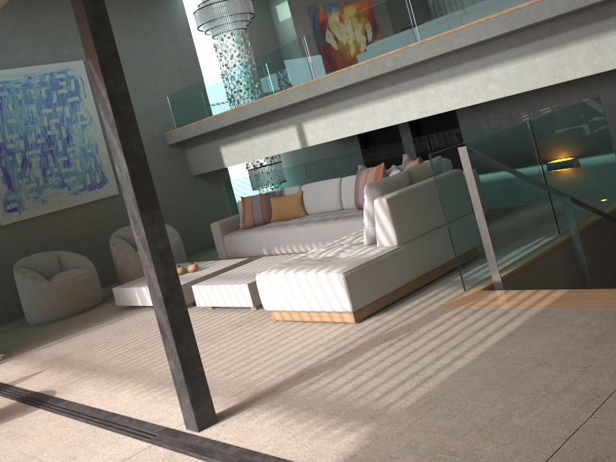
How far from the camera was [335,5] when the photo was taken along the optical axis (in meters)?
12.8

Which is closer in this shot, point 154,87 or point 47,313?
point 47,313

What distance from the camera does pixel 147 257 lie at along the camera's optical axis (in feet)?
11.8

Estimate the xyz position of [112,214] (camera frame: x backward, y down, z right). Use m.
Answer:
(-10.28, -0.24, -2.87)

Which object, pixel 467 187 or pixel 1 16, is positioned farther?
pixel 1 16

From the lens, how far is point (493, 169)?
526 centimetres

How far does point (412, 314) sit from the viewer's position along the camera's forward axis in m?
4.71

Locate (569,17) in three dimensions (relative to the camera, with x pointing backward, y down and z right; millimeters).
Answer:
(-6031, -1894, 2331)

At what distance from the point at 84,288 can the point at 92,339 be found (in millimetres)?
1844

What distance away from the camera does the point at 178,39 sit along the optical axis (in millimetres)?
11192

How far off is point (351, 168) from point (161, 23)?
426 centimetres

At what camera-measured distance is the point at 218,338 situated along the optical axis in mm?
5464

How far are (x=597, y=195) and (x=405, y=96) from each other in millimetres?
2339

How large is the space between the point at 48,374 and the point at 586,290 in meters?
4.15

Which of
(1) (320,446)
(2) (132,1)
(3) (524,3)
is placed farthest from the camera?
(2) (132,1)

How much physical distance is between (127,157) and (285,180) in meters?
6.85

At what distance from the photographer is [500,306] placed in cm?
437

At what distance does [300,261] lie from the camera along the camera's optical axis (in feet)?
17.8

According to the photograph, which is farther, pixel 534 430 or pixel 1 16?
pixel 1 16

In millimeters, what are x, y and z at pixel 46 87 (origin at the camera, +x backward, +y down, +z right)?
(-9710, -2030, -3696)

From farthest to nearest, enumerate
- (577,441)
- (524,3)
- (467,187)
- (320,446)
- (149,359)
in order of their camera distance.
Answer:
(524,3), (149,359), (467,187), (320,446), (577,441)

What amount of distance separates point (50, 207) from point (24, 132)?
1.10 metres

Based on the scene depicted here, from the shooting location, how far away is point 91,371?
217 inches
